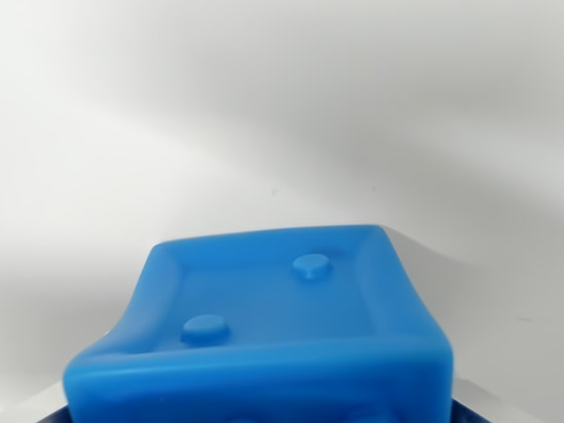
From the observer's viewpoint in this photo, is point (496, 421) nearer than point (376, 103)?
Yes

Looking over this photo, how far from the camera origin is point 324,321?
0.269 ft

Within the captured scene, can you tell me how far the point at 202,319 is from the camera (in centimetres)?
8.1

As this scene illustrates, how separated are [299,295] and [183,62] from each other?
0.176ft

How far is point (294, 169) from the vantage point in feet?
0.358

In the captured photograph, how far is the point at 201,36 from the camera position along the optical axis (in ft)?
0.332

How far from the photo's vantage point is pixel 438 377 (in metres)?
0.074

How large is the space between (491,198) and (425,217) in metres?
0.015

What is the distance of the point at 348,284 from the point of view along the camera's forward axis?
0.303ft

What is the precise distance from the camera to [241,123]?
106mm

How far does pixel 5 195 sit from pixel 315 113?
0.236ft

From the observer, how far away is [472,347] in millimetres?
122

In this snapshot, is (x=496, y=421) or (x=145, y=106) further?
(x=145, y=106)

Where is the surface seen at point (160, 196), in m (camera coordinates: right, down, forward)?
(-0.027, -0.003, 0.111)

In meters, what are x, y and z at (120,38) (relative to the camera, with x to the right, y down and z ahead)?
(-0.033, -0.035, 0.102)

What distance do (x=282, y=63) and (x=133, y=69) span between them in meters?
0.031

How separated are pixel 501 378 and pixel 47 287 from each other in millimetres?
114

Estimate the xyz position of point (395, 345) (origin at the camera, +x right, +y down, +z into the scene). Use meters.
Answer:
(0.017, 0.020, 0.073)

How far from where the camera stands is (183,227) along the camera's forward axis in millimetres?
113

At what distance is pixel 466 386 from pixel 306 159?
2.18 inches

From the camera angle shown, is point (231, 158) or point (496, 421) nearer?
point (496, 421)
